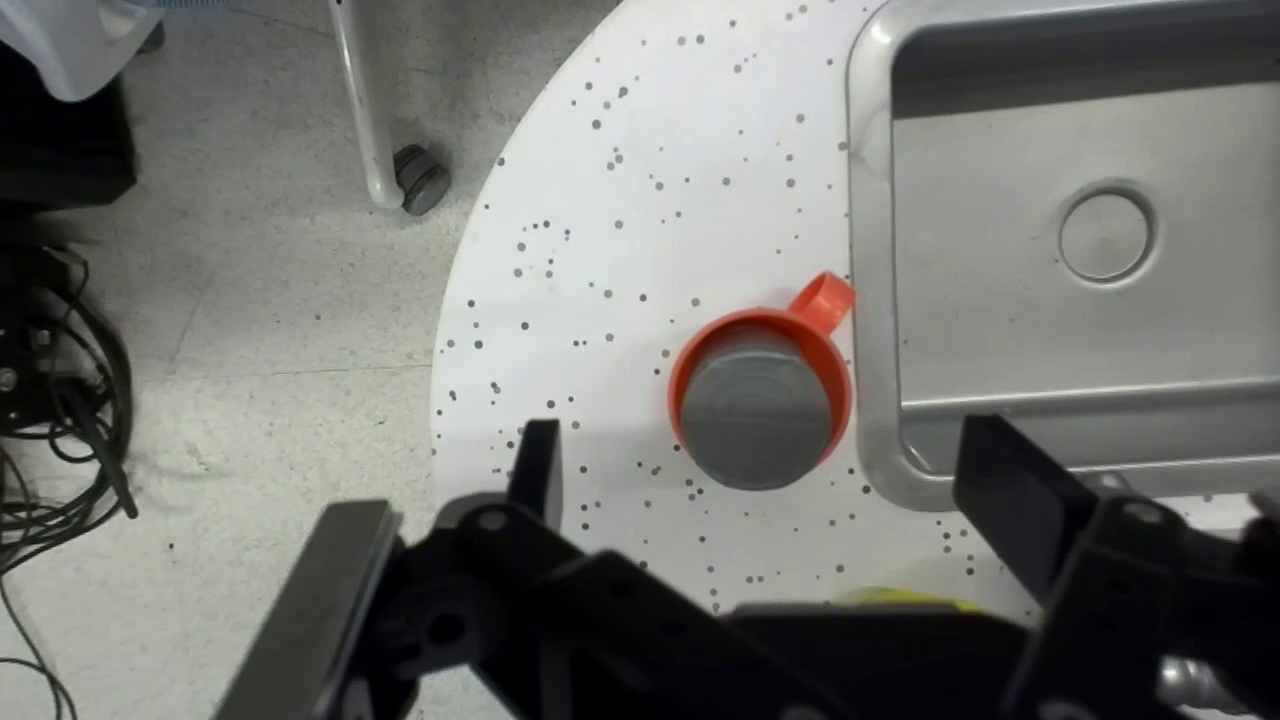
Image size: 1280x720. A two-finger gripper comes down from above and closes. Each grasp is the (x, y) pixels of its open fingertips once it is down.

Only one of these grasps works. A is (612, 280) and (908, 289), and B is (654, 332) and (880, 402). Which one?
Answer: B

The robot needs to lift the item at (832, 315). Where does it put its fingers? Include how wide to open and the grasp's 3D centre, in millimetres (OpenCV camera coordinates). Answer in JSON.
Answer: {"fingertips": [[628, 361], [887, 430]], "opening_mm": 84, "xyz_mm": [37, 11, 230]}

